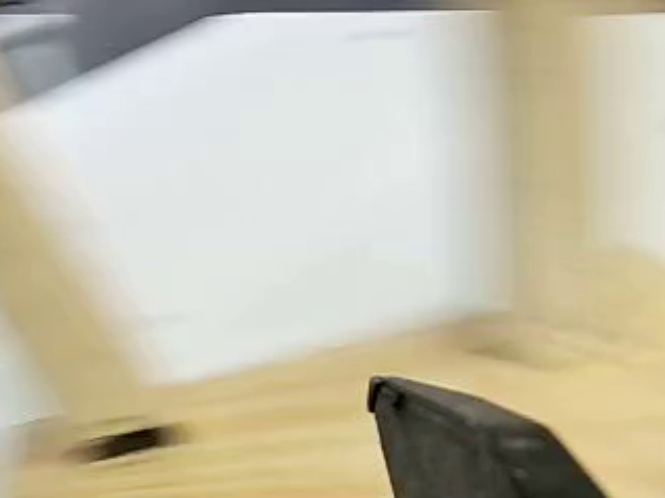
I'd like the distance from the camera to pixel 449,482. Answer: about 8 centimetres
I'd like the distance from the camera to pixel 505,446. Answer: about 7 centimetres
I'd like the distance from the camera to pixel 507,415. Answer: about 8 centimetres
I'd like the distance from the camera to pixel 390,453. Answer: about 10 centimetres
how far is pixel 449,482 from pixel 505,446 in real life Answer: about 1 centimetre
